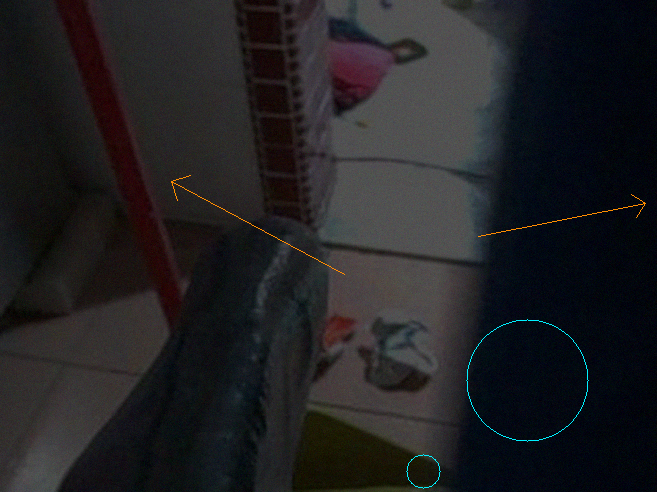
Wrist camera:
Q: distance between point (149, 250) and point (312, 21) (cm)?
57.1cm
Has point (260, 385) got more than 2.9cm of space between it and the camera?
Yes
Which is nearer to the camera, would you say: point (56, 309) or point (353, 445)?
Point (353, 445)
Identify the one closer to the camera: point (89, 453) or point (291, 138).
Point (89, 453)
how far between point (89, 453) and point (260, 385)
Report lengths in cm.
1.5cm
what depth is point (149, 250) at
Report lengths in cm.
65.3cm
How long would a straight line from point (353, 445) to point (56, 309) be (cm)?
50.0cm
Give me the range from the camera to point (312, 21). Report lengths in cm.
112.2cm
